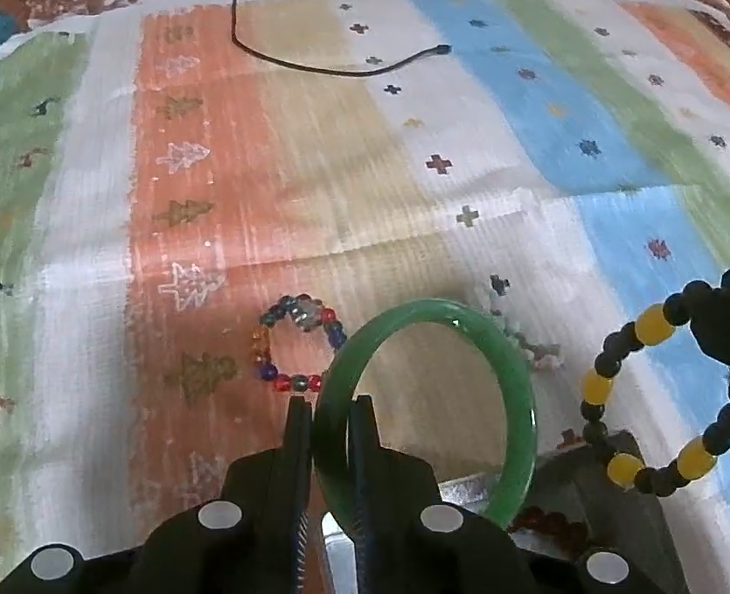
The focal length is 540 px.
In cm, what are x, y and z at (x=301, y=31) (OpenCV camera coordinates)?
(-6.4, -27.9, 51.4)

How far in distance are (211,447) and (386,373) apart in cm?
10.4

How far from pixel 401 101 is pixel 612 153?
0.626 feet

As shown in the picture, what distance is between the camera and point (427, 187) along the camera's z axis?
383mm

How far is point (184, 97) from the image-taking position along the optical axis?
438 millimetres

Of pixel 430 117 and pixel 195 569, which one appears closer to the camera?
pixel 195 569

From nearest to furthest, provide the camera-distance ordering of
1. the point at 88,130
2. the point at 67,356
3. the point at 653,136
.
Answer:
the point at 67,356 < the point at 88,130 < the point at 653,136

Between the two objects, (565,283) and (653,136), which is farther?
(653,136)

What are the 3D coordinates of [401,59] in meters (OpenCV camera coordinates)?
(0.039, -0.232, 0.490)

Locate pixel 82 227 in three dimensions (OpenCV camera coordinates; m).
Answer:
(-0.200, -0.049, 0.342)

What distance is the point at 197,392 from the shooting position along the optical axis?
0.915 ft

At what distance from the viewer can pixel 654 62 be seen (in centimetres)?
55.0

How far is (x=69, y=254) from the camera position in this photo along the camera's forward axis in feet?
1.069

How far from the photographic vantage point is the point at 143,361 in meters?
0.287

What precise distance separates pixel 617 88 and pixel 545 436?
404 mm

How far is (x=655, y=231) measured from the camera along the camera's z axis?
37.0 centimetres

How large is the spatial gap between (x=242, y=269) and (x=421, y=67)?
0.936ft

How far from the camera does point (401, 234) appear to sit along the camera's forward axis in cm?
35.6

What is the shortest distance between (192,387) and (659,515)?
0.243 meters

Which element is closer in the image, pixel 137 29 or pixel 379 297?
pixel 379 297

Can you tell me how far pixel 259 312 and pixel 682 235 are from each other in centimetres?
32.6

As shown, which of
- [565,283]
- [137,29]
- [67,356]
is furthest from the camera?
[137,29]

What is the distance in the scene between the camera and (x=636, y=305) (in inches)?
13.04
